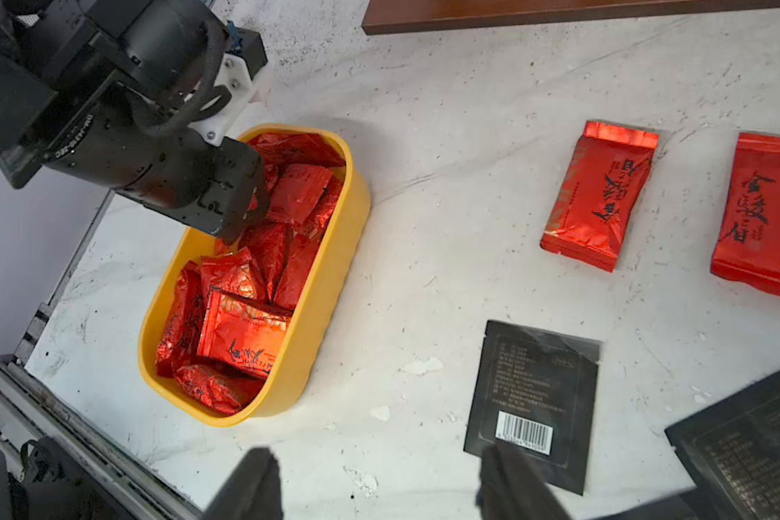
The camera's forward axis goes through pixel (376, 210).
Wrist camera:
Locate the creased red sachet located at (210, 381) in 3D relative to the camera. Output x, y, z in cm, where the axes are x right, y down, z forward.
(-13.5, 13.6, 38.3)
